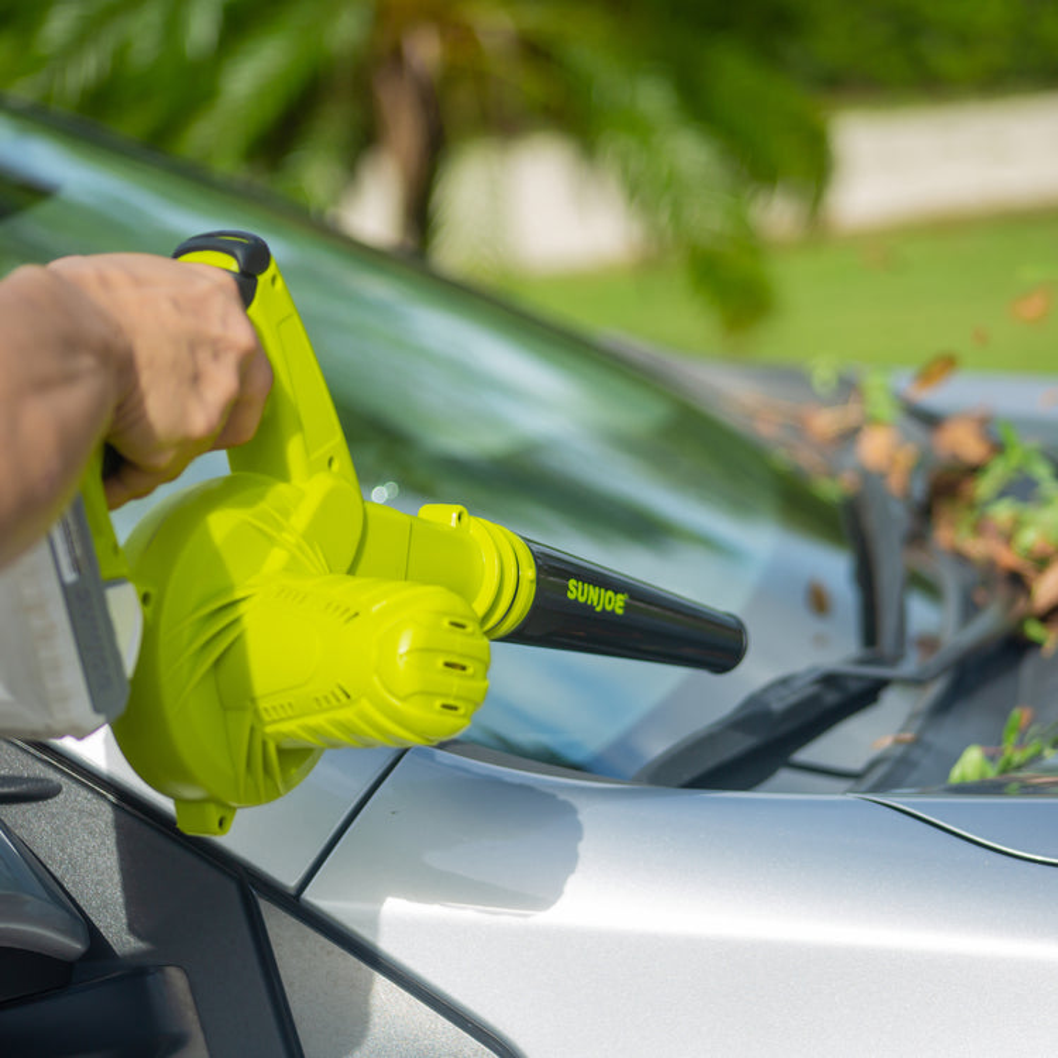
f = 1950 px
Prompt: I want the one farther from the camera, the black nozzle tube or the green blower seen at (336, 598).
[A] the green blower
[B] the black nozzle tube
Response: [B]

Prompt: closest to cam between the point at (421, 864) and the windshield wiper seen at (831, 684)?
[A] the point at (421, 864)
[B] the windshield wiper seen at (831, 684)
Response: [A]

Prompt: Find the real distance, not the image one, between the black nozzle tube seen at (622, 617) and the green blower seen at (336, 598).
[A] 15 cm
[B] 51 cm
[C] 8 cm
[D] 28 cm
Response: [D]

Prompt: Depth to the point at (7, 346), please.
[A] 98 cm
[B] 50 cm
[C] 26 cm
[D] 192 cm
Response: [A]

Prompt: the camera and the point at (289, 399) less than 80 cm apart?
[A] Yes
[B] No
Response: [B]

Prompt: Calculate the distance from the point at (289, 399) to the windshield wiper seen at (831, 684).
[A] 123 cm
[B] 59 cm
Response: [B]

